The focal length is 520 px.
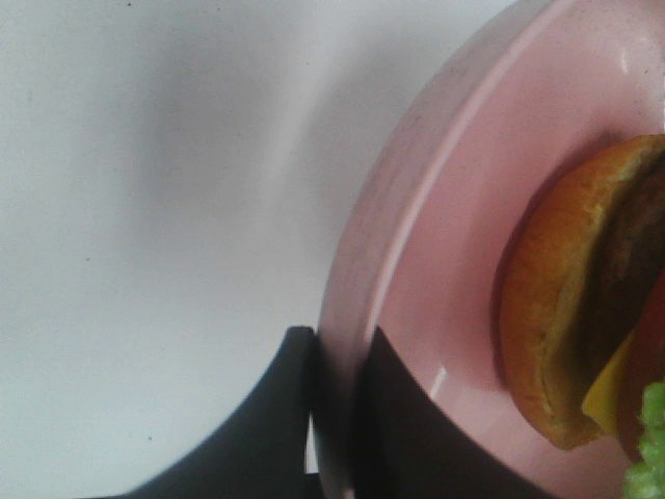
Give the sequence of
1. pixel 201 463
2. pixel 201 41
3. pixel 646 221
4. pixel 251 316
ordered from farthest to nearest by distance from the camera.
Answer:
pixel 251 316 > pixel 201 41 > pixel 646 221 > pixel 201 463

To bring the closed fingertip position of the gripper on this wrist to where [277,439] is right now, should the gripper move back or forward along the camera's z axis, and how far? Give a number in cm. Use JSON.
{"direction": "back", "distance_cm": 4.8}

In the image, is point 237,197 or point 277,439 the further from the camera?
point 237,197

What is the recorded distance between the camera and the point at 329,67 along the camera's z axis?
0.672 ft

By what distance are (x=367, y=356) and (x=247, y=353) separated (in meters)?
0.123

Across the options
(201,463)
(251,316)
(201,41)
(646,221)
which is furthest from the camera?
(251,316)

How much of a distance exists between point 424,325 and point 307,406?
6.0cm

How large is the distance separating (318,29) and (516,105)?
94mm

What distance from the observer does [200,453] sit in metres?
0.068

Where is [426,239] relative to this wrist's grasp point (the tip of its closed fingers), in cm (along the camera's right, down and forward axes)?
(2.4, -2.9, 1.5)

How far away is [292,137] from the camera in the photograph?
7.97 inches

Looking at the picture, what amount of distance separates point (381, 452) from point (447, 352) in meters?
0.079

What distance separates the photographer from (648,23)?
0.460ft

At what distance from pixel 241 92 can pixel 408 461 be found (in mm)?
151

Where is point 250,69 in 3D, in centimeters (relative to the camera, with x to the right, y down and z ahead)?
(-3.0, -5.8, 18.9)

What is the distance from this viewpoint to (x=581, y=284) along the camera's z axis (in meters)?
0.147

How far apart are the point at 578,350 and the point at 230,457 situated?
0.119 metres

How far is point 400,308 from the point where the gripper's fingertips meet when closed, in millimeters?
25

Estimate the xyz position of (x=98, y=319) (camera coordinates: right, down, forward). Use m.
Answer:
(-0.080, 0.030, 0.179)

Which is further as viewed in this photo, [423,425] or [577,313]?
[577,313]

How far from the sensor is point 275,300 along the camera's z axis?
214 mm

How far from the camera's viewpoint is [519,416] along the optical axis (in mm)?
168

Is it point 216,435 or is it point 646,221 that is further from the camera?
point 646,221

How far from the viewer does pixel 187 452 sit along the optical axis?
20.7 centimetres

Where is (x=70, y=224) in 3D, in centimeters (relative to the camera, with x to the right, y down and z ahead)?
(-8.4, -0.2, 16.8)

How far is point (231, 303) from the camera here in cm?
20.4

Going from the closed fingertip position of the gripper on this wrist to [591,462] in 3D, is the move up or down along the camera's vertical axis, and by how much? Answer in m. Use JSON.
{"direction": "down", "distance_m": 0.047}
